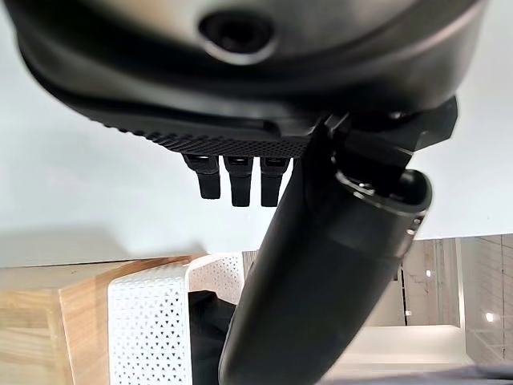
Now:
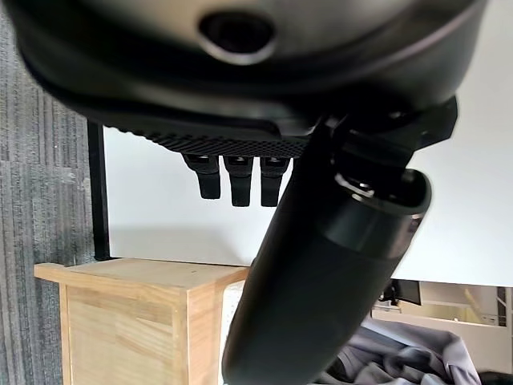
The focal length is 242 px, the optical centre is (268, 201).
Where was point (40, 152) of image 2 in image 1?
out of view
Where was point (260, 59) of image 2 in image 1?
on the gripper
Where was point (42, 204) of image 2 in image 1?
out of view
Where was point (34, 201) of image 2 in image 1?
out of view
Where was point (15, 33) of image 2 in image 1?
on the gripper
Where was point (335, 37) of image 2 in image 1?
on the gripper
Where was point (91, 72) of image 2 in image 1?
on the gripper
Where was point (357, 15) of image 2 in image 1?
on the gripper
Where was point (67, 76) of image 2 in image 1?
on the gripper
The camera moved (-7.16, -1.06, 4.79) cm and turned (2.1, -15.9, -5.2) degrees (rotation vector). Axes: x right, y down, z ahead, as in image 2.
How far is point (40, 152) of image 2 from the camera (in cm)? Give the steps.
In image 1: out of view, so can't triangulate
Estimated depth ≈ 51.4 cm
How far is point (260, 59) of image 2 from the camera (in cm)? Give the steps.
In image 1: it moves with the camera, so can't triangulate
Estimated depth ≈ 5.0 cm
